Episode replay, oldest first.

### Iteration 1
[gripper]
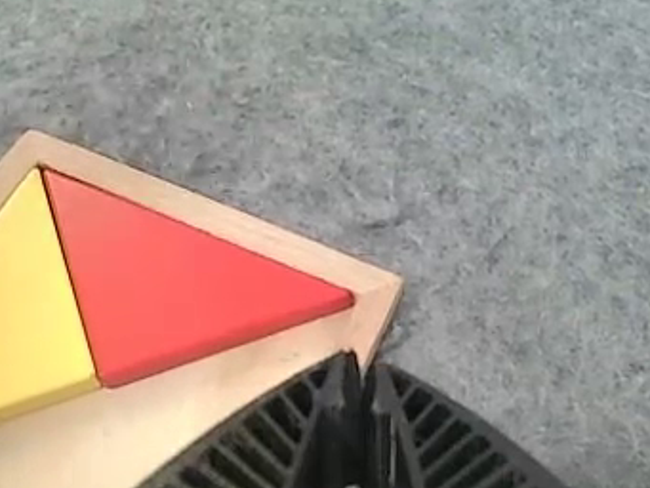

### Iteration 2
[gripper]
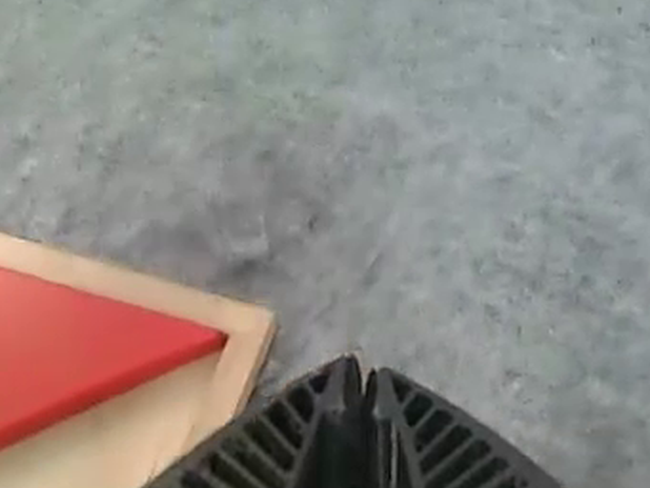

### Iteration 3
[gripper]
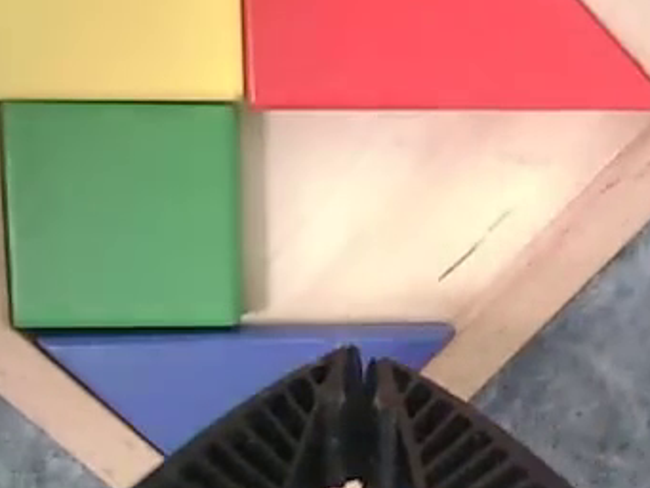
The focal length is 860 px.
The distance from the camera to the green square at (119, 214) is 14.3 cm.
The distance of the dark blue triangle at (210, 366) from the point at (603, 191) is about 7.2 cm.
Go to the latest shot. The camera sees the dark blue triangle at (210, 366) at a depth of 14.7 cm.
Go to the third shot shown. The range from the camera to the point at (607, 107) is 13.6 cm.
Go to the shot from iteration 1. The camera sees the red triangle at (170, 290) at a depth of 24.0 cm.
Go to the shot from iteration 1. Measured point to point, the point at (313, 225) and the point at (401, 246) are 2.7 cm apart.
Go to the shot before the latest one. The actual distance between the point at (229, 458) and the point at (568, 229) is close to 19.6 cm.
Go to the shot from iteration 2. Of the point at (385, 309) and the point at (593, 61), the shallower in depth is the point at (385, 309).
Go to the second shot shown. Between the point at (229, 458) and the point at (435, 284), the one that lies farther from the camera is the point at (435, 284).
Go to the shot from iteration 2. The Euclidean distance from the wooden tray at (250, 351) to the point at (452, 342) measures 6.0 cm.
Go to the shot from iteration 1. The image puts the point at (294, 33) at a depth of 29.8 cm.
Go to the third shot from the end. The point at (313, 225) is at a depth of 26.0 cm.
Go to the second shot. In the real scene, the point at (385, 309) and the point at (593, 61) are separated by 13.2 cm, point to point.
